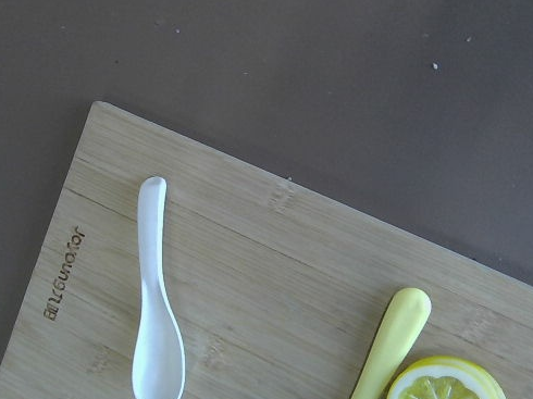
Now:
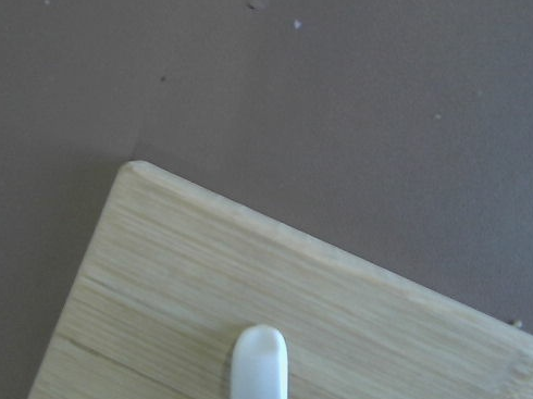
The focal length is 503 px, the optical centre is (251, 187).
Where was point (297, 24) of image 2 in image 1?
[177, 31]
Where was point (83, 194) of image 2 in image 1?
[80, 122]
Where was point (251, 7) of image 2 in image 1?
[156, 25]
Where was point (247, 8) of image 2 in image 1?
[154, 25]
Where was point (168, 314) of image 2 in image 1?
[114, 174]
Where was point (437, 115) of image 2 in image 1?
[245, 73]
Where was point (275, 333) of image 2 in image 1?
[161, 178]
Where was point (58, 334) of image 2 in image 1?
[64, 187]
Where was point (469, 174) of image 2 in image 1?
[261, 102]
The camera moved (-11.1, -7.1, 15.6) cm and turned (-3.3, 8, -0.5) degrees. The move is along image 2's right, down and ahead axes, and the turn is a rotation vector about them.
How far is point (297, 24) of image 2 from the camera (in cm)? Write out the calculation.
In image 1: (177, 31)
Lens distortion: small
Without the rotation = (177, 31) rotated by (3.3, -8, 0.5) degrees = (103, -8)
Shift in x = 103 − 297 = -194 px
Pixels from centre = 103 − 251 = -148 px
Depth = (focal length × move right − pixels from centre × move ahead) ÷ shift = (503 × (-11.1) − (-148) × 15.6) ÷ (-194) = (-5583.3 − (-2308.8)) ÷ (-194) = -3274.5 ÷ (-194) = 16.9 cm
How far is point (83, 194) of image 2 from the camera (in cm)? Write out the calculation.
In image 1: (80, 122)
Lens distortion: small
Without the rotation = (80, 122) rotated by (3.3, -8, 0.5) degrees = (-4, 85)
Shift in y = 85 − 194 = -109 px
Pixels from centre = 85 − 187 = -102 px
Depth = (focal length × move down − pixels from centre × move ahead) ÷ shift = (503 × (-7.1) − (-102) × 15.6) ÷ (-109) = (-3571.3 − (-1591.2)) ÷ (-109) = -1980.1 ÷ (-109) = 18.2 cm
